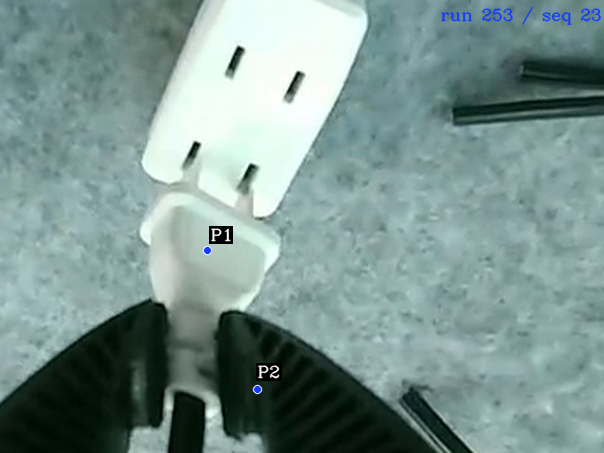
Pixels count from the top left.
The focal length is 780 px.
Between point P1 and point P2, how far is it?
about 0.031 m
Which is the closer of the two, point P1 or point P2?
point P2
